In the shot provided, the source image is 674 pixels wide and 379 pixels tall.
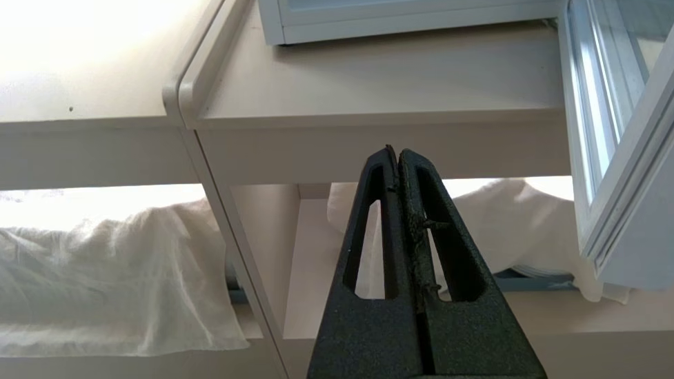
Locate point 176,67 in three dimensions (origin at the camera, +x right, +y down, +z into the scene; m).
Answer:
(-0.164, -0.124, 0.467)

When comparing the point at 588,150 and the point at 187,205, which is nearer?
the point at 588,150

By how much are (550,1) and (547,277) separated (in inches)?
19.86

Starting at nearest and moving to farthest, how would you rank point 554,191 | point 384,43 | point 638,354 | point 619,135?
point 619,135
point 384,43
point 554,191
point 638,354

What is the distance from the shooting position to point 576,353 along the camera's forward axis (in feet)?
2.706

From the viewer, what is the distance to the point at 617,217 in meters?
0.233

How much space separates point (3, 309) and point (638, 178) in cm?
102.7

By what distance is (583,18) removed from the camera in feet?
1.369

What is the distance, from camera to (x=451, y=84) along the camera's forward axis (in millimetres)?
461

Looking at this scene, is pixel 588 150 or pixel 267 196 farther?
pixel 267 196

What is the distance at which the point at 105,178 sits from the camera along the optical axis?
0.520 meters

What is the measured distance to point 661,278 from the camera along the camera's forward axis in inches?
9.78

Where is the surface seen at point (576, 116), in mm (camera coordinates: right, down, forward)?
(186, -56, 338)

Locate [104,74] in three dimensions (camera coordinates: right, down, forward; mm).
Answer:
(-262, -130, 519)

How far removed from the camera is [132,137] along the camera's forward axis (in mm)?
476

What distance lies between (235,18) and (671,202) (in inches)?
20.33

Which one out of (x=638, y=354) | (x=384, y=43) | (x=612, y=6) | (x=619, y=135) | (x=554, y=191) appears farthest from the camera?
(x=638, y=354)

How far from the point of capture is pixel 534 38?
1.692 feet

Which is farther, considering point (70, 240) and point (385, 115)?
point (70, 240)

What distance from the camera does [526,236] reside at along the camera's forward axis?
712 millimetres

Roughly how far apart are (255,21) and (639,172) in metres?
0.506

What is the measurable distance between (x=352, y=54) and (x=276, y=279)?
0.421 m

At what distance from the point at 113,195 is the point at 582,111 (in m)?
0.741
